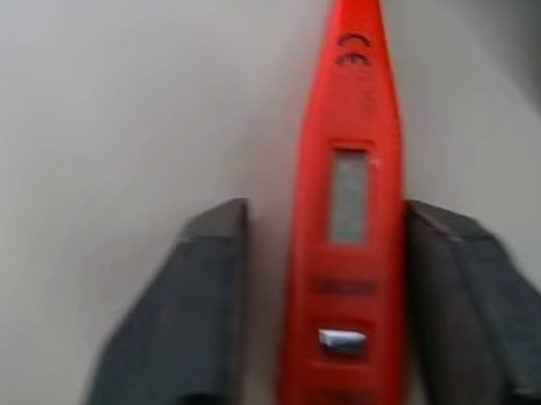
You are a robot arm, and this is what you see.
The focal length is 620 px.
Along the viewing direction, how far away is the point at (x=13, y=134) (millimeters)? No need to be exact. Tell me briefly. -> Around 109 mm.
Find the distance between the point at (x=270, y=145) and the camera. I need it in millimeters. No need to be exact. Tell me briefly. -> About 103 mm from the camera.
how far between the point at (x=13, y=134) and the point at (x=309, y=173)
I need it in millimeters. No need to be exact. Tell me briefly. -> approx 54 mm
